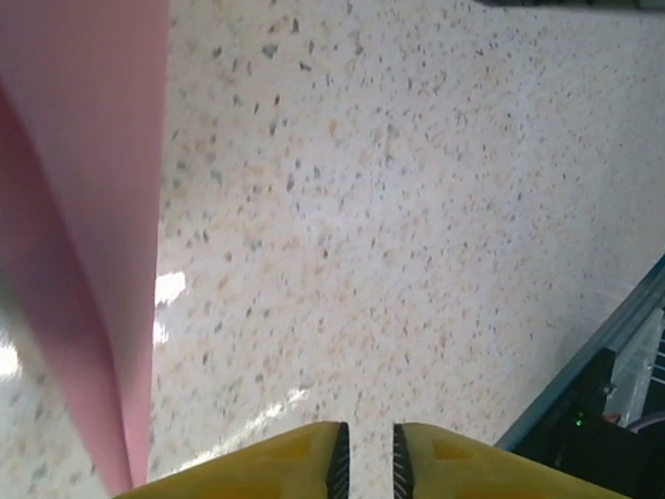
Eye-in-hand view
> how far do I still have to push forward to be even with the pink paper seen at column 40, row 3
Around 0.034 m.
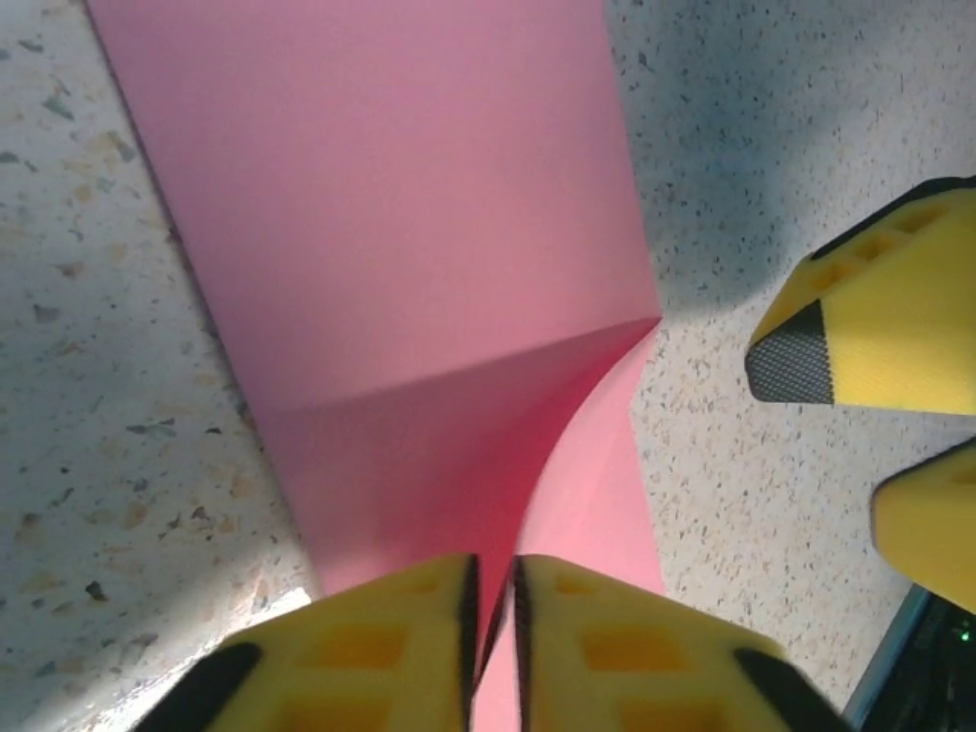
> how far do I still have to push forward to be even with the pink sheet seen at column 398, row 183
Around 0.055 m.
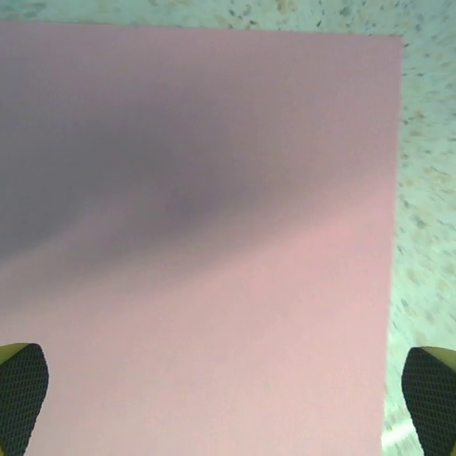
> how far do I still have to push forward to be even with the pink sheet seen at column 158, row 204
Around 0.062 m.
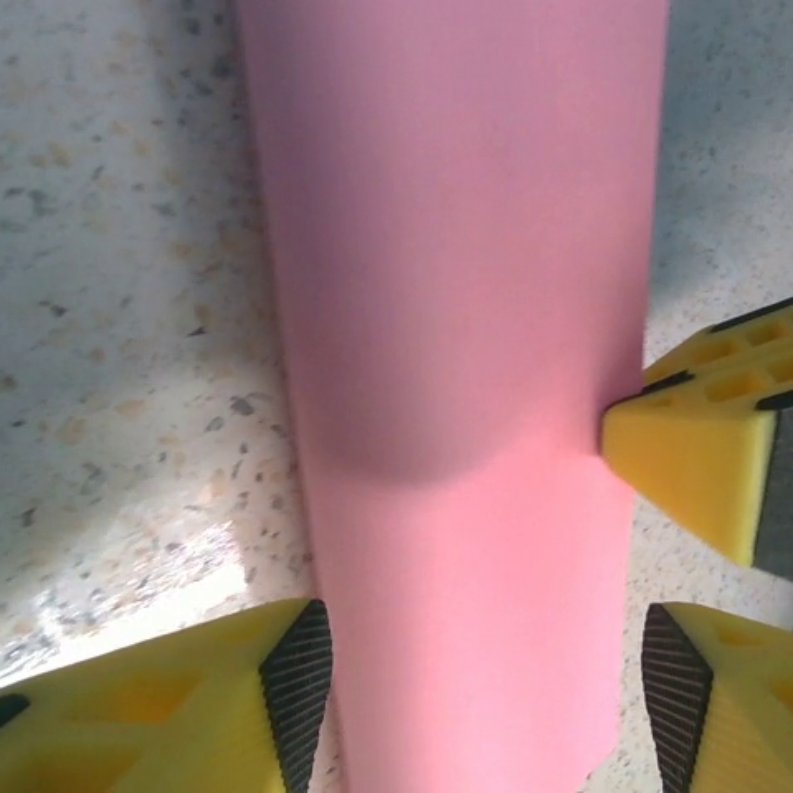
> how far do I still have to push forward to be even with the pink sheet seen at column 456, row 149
Around 0.041 m.
